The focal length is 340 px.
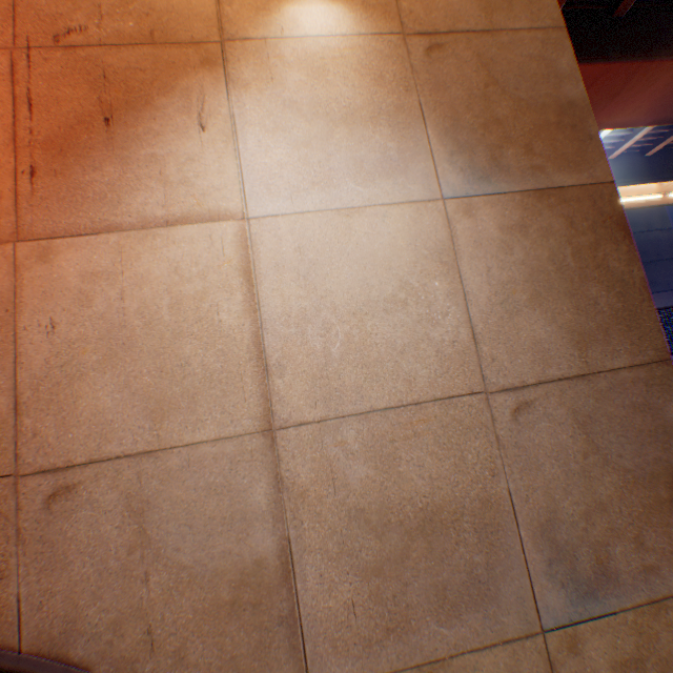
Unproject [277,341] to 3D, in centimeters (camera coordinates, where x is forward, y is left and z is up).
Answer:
(229, 40, -3)

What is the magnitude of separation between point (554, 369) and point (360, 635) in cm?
217

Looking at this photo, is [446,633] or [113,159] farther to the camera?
[113,159]

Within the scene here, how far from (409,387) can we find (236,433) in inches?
46.9

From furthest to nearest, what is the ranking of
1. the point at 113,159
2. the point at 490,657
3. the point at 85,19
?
the point at 85,19 > the point at 113,159 > the point at 490,657

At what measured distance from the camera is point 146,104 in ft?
8.20

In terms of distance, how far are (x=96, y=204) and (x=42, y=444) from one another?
5.25 feet

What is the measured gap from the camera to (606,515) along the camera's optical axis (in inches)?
90.6

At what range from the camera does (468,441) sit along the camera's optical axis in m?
2.30

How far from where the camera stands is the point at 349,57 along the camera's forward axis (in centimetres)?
274

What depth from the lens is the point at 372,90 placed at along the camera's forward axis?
2709 mm

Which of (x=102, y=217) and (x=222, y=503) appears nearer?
(x=222, y=503)

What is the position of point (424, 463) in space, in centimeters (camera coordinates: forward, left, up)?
(224, -59, -85)

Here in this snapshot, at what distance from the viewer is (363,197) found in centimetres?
254

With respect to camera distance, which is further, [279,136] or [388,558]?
[279,136]

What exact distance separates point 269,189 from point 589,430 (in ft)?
9.45

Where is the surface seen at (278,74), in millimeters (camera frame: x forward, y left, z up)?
(2650, 460, 2066)

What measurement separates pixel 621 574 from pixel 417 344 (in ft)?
6.67

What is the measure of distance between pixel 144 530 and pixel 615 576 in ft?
9.99

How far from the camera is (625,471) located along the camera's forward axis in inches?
93.2

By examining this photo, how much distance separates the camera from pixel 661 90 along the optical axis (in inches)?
341

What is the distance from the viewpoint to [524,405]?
7.80ft

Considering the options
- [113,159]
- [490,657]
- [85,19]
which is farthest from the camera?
[85,19]
